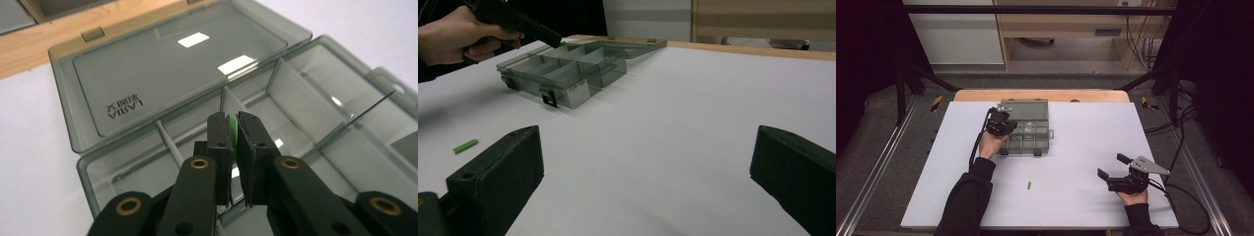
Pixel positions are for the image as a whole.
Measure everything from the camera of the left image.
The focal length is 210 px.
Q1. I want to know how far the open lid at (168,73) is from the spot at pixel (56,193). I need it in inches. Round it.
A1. 5 inches

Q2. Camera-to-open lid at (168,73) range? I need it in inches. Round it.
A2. 7 inches

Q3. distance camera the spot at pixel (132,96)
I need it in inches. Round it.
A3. 7 inches

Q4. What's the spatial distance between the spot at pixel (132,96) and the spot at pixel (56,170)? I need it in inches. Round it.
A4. 3 inches

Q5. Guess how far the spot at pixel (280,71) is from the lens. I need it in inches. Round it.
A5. 6 inches

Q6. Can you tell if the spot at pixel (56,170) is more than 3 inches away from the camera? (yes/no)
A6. yes

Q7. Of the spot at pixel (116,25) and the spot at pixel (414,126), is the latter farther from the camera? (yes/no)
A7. no

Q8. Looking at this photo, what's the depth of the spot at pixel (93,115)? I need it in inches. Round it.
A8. 6 inches

